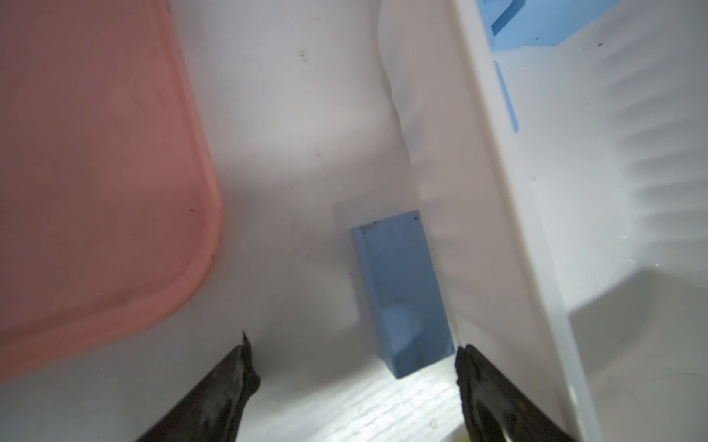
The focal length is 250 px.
the pink tray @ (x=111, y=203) approach depth from fingertips - 21mm
the blue block @ (x=406, y=307) offset from gripper (L/R) - Right: 23mm
planar fingertip move to the pink tray - Left: 89mm and up: 51mm
the blue block @ (x=406, y=307) offset from fingertips along pointing direction - 15mm
